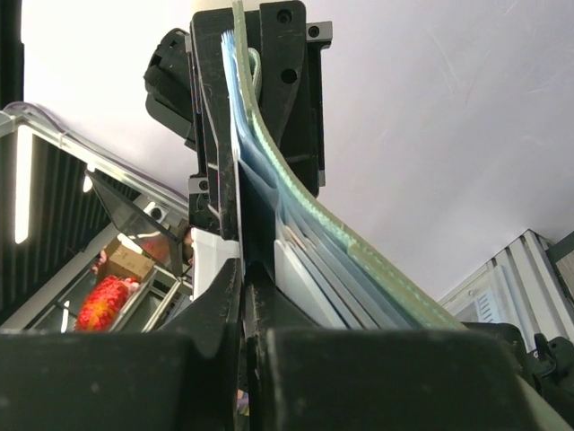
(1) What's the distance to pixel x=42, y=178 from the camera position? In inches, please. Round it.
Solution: 120 inches
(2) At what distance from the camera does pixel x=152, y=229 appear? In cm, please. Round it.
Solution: 65 centimetres
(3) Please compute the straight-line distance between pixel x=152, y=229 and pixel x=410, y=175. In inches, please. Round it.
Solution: 17 inches
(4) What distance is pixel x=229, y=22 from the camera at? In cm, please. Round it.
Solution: 19 centimetres
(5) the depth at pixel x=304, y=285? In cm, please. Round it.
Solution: 10 centimetres
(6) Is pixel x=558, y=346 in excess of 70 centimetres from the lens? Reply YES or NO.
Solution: NO
